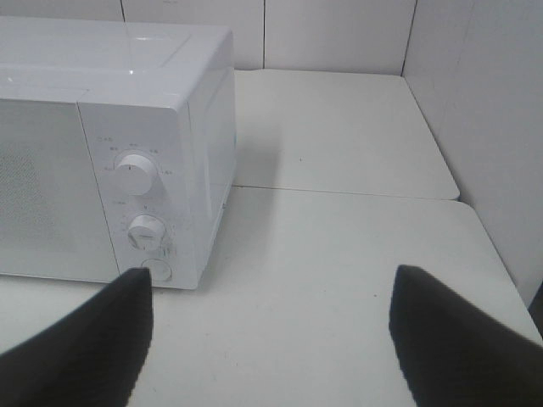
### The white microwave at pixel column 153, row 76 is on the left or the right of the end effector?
left

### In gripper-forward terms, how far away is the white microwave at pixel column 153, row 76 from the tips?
350 mm

